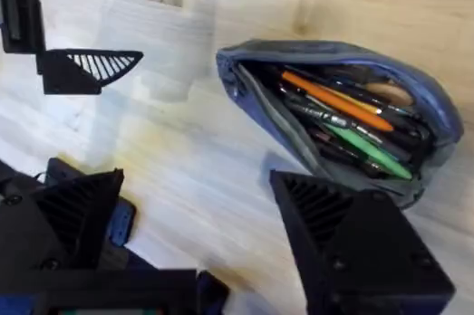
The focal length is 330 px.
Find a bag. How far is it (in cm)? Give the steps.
Pixel: (257, 100)
Opposite edges: (217, 66), (452, 153)
Apparent span = sqrt((452 - 217)^2 + (153 - 66)^2) = 251 px
True span ≈ 22.7 cm
Distance = focal length * true span / apparent span = 330 * 22.7 / 251 = 29.8 cm
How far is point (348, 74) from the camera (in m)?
0.315
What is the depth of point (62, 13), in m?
0.554
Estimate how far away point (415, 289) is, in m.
0.097
